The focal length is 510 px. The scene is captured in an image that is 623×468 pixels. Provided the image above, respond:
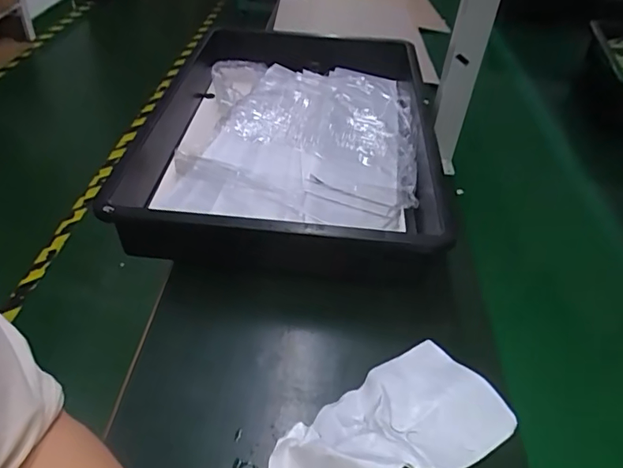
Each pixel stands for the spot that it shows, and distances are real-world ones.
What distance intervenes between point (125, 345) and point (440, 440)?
141.8cm

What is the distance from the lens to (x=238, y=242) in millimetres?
513

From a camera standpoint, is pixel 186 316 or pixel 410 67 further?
pixel 410 67

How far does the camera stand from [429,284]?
1.705 feet

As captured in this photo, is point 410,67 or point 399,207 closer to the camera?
point 399,207

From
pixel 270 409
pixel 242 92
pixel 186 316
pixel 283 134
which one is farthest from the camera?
pixel 242 92

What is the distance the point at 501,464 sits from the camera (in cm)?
40.7

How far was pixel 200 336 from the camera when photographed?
1.587 ft

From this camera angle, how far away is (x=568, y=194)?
103.6 cm

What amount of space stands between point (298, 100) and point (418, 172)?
0.672 ft

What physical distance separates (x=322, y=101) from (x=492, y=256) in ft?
2.040

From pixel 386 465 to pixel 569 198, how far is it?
87.3cm

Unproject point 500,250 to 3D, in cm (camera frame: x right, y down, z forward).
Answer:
(41.5, 3.6, 114.6)

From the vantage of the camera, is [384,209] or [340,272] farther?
[384,209]

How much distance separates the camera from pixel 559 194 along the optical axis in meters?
1.050

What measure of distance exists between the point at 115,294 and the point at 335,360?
1367 millimetres

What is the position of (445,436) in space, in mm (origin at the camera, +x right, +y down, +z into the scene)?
(107, 162, 414)

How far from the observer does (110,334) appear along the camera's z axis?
163.8 cm

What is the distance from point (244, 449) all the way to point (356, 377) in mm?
115

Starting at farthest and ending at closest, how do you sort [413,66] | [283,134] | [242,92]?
[413,66] → [242,92] → [283,134]

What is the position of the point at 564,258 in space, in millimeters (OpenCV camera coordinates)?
(530, 52, 1094)

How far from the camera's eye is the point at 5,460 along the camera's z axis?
11.14 inches

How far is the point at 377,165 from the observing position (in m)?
0.627
